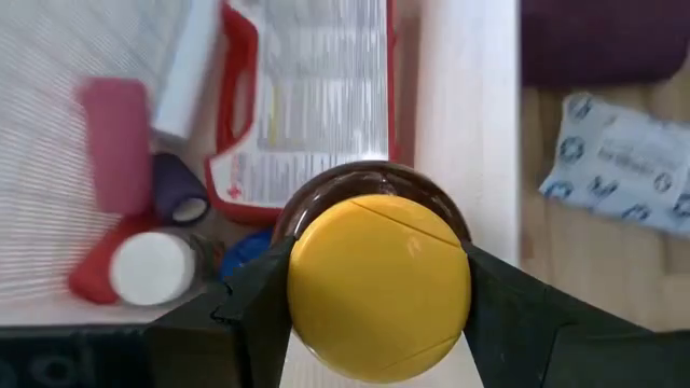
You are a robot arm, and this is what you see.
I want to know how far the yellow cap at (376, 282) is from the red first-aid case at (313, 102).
10.0 inches
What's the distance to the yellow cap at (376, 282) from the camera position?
3.5 inches
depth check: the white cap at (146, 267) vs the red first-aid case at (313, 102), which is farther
the red first-aid case
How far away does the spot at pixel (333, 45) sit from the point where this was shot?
12.9 inches
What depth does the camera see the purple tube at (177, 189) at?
11.7 inches
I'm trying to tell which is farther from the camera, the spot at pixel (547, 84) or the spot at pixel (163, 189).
the spot at pixel (547, 84)
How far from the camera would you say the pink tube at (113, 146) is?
11.6 inches
